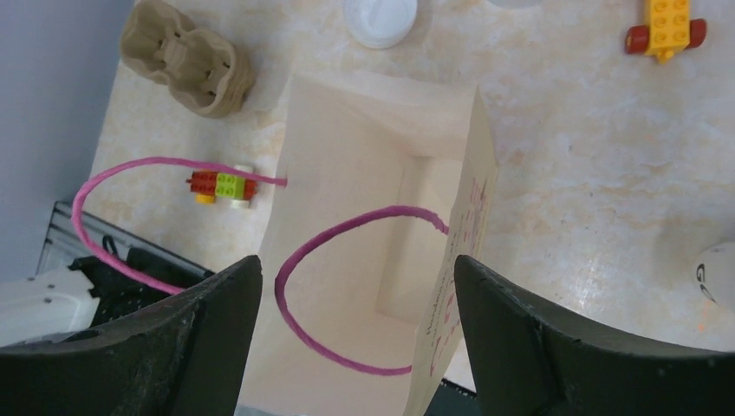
- distant one of the spot at pixel <542, 149>, the spot at pixel <220, 386>: The spot at pixel <542, 149>
- nearer item, the spot at pixel <126, 295> vs the spot at pixel <98, 57>: The spot at pixel <126, 295>
- viewer distance to the spot at pixel <581, 149>: 413 millimeters
- the spot at pixel <165, 400> camera depth: 76 millimeters
- measured depth of the spot at pixel <102, 284>: 456 millimeters
- direct distance the spot at pixel <220, 386>–the spot at pixel <98, 57>: 791 millimeters
